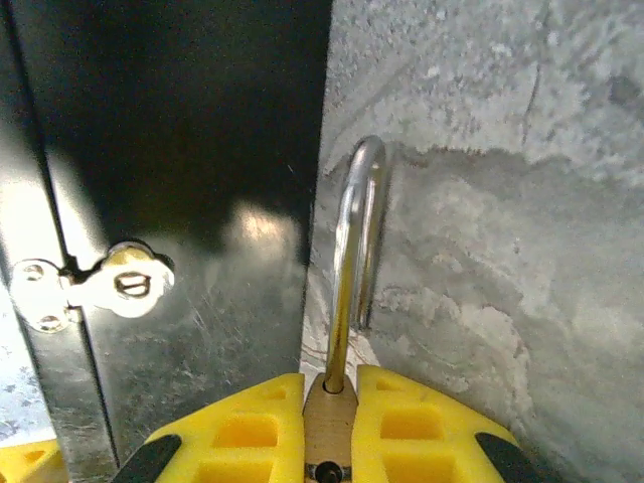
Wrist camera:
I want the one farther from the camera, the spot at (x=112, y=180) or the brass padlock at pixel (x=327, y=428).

Farther: the spot at (x=112, y=180)

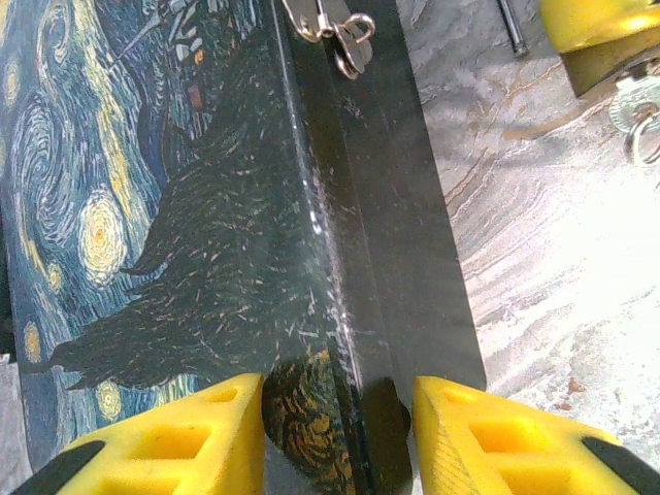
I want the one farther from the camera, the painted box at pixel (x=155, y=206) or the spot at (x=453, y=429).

Farther: the painted box at pixel (x=155, y=206)

